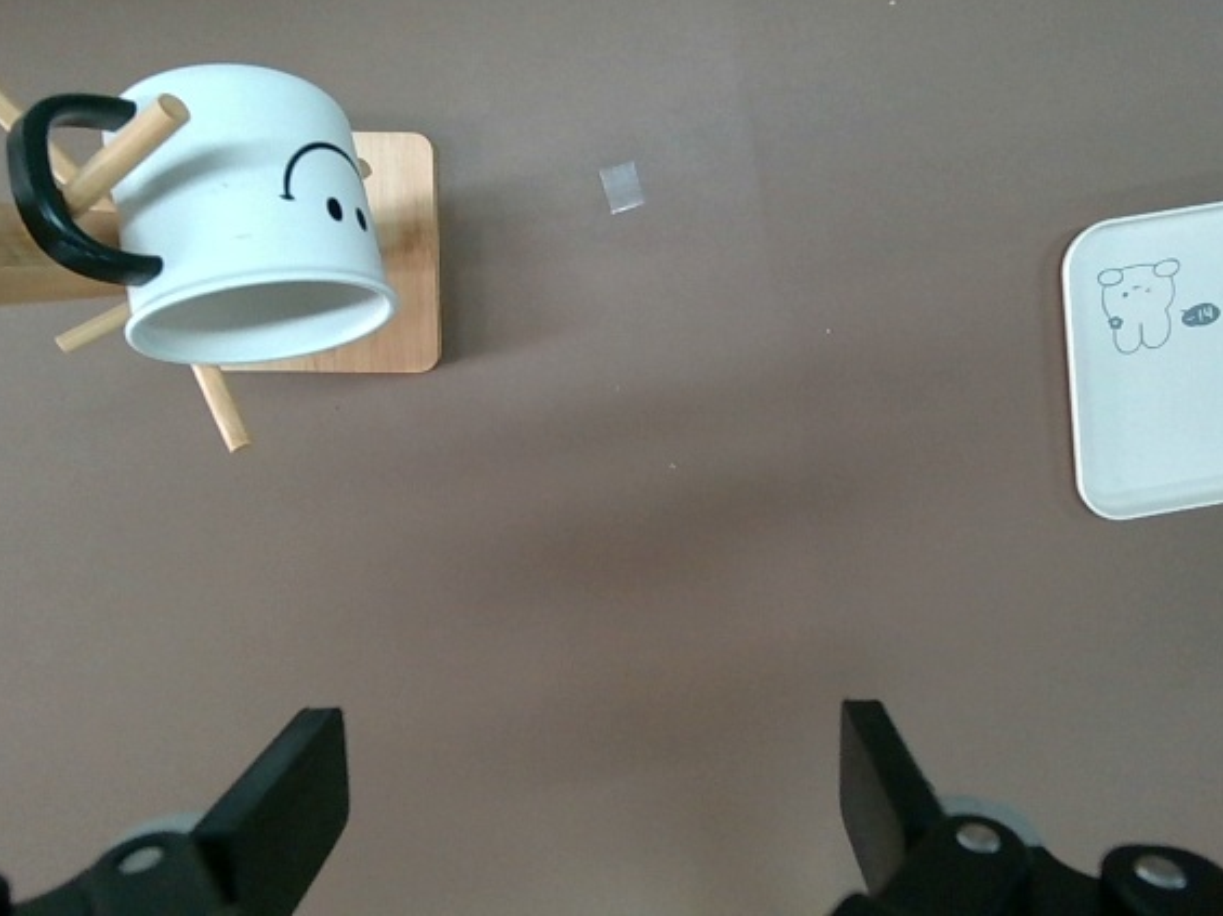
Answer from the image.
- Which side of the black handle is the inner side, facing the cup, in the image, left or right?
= right
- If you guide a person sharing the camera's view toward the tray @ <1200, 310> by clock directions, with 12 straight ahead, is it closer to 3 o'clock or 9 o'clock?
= 3 o'clock
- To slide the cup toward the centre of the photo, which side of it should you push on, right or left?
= left
